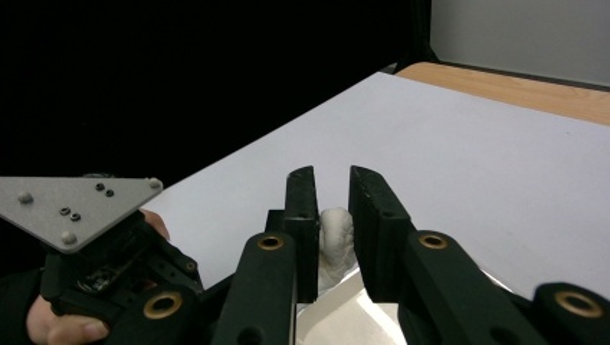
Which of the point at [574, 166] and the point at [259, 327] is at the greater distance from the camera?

point at [574, 166]

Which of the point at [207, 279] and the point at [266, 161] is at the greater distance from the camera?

point at [266, 161]

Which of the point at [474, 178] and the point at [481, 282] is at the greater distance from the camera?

point at [474, 178]

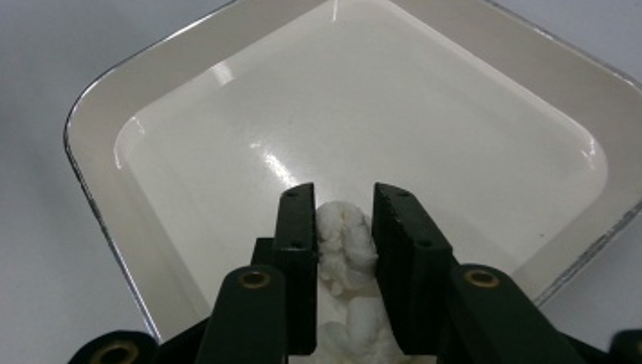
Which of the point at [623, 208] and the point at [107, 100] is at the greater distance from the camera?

point at [107, 100]

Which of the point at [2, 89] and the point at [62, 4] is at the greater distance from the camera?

point at [62, 4]

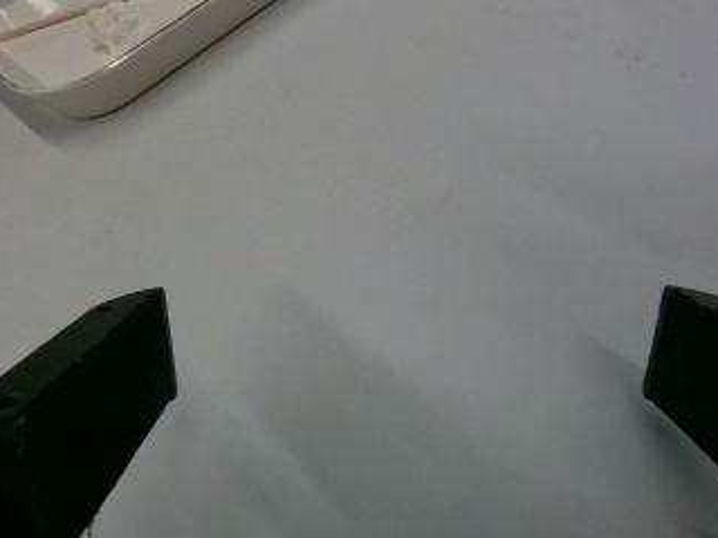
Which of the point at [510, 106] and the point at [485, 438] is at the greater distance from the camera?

point at [510, 106]

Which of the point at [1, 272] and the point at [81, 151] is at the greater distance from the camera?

point at [81, 151]

